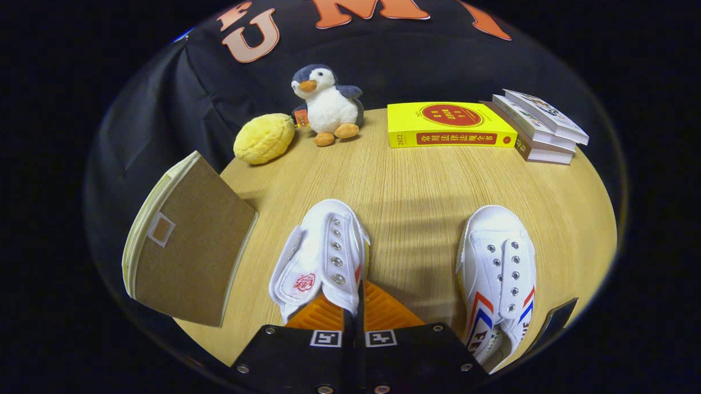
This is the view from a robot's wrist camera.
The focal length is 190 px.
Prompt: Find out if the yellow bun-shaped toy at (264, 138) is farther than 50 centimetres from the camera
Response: no

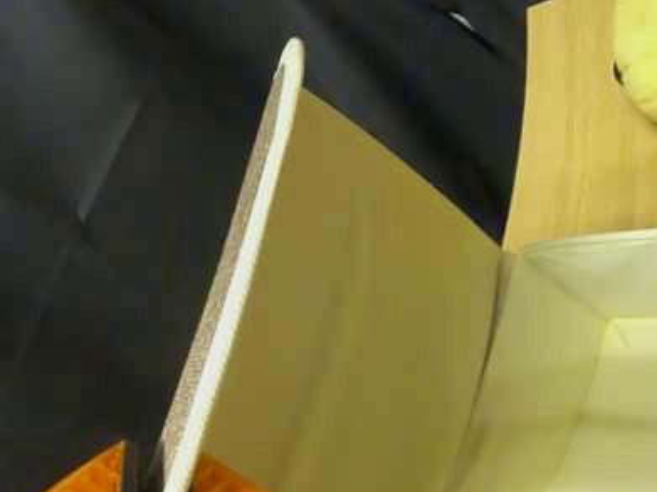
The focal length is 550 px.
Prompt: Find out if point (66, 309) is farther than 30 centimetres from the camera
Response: yes

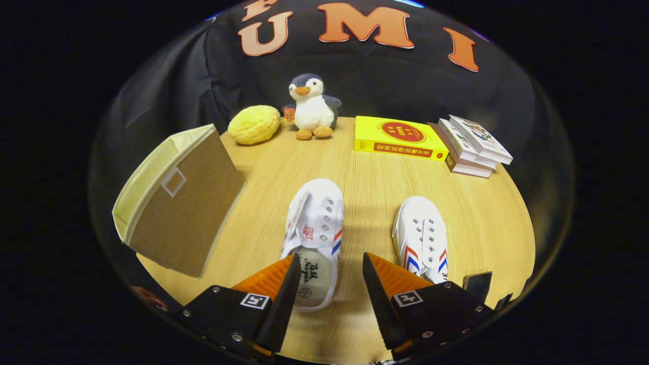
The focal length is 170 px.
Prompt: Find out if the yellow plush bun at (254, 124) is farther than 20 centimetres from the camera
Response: yes

